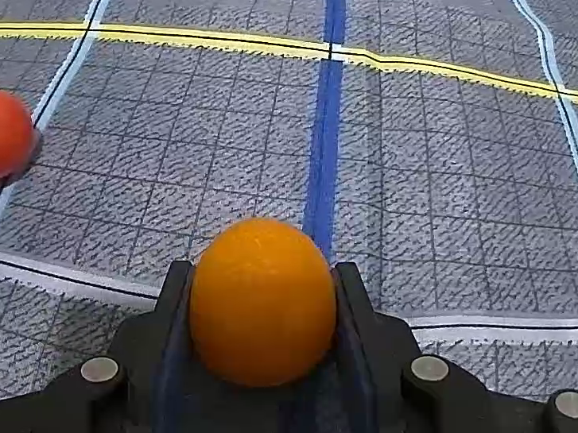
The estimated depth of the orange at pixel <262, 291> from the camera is 9.5cm.
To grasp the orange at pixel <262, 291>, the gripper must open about 3.1cm.
